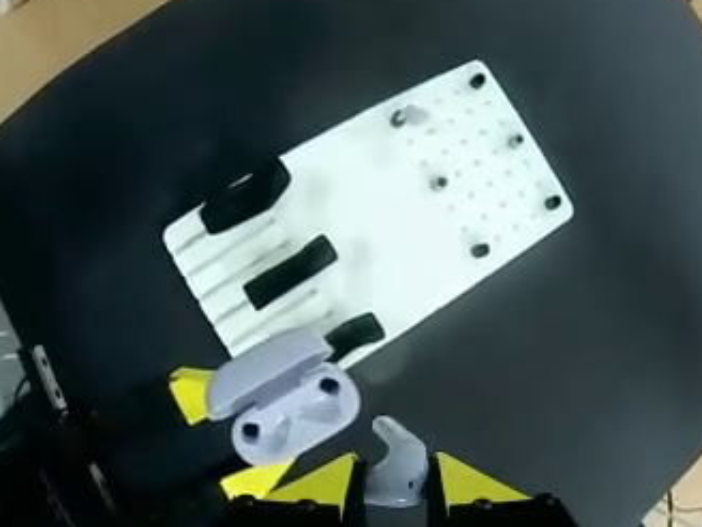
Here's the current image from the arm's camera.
Input: What distance separates pixel (60,114) from the camera? Report lengths in centimeters. No need to be exact.
Output: 32
Input: Tell me by how much pixel (666,84) is farther from the camera than pixel (242,161). Report lengths in centimeters. No need to be exact.
Output: 5
Input: Tell me how far into the scene pixel (544,410) sits, measured from the camera. Report lengths in centimeters. No need to be exact.
Output: 35
Input: Tell me which of pixel (604,52) and pixel (343,313) is more distant from the lens.
Output: pixel (604,52)
Input: If you stretched a string from pixel (666,84) straight to pixel (632,491), how long would it be? Report lengths in centimeters. No need to be exact.
Output: 45
